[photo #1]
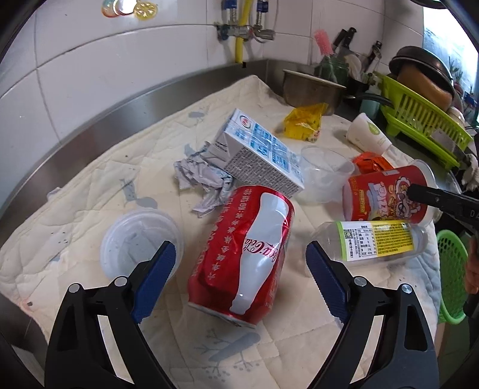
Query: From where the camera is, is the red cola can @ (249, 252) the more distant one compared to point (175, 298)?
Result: no
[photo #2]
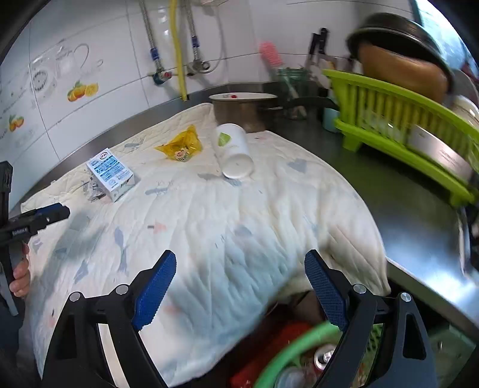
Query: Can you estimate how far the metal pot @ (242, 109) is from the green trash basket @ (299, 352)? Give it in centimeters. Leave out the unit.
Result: 48.3
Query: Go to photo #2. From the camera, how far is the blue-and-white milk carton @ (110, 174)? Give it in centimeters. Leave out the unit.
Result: 29.6
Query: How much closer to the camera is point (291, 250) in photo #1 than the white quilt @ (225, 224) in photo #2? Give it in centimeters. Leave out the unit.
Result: 5.4
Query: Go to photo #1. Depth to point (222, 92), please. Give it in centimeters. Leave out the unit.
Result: 36.7
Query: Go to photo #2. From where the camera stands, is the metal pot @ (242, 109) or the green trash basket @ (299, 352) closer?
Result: green trash basket
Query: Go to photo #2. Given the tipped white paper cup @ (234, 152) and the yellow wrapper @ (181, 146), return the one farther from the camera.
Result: yellow wrapper
